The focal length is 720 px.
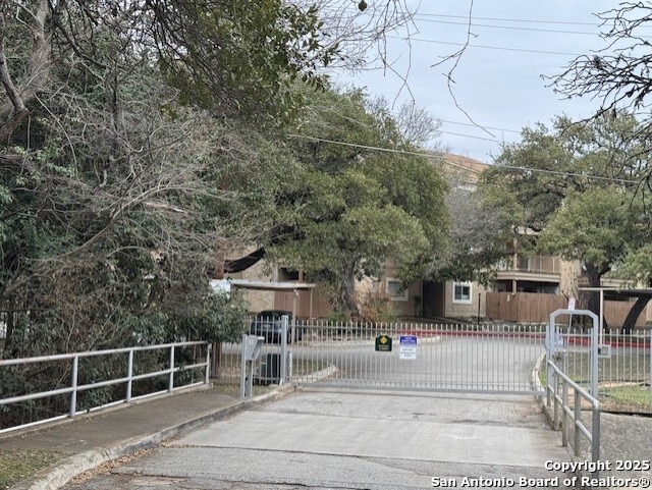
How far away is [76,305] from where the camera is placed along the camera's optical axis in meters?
11.6

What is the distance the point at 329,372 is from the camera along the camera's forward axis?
790 inches

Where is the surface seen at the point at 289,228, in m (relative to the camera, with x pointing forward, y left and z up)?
(19.50, 0.98, 0.44)

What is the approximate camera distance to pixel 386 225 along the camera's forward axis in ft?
59.5

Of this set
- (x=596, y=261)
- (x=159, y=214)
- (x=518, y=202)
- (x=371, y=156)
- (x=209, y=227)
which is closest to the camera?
(x=159, y=214)

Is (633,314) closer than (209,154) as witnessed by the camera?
No

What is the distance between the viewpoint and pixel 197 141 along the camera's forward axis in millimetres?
12258

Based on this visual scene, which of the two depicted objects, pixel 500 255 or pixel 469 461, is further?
pixel 500 255

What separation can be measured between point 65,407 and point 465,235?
107ft

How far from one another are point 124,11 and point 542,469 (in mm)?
7267

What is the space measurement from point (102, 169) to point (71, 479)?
20.0 ft

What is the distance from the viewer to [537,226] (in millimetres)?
43375

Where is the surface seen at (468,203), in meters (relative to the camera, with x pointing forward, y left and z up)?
(41.78, -8.25, 2.42)

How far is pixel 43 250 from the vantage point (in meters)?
11.2

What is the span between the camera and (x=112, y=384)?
39.9 ft

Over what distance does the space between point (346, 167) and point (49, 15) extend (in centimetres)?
1050

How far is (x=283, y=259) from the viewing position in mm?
20812

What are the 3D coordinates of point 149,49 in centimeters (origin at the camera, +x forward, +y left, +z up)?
(995, 244, 270)

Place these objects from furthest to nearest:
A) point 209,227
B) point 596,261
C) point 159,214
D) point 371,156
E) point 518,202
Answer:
point 518,202
point 596,261
point 371,156
point 209,227
point 159,214

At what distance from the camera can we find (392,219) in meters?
18.3

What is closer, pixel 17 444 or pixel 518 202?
pixel 17 444

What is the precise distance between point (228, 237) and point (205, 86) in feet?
25.3

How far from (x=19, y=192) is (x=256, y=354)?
5508 mm
